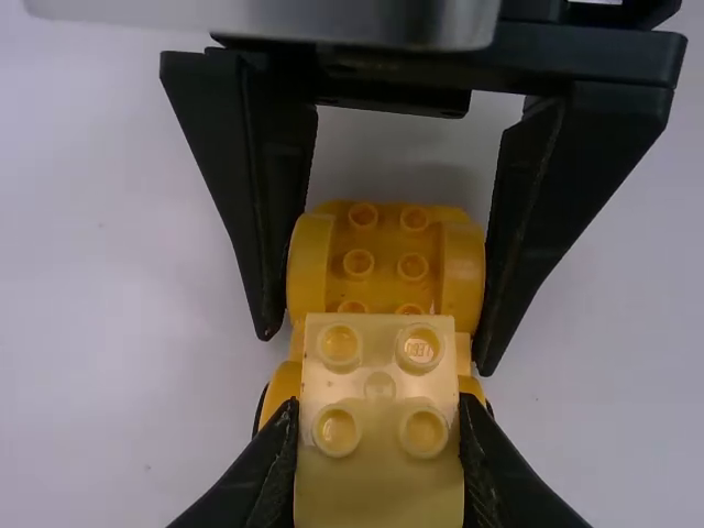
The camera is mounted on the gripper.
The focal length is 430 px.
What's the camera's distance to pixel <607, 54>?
around 3.1 in
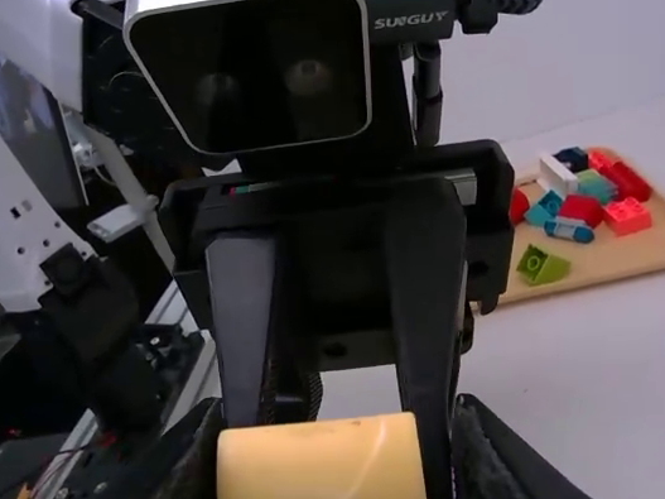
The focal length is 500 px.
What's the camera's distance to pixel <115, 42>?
around 8.3 in
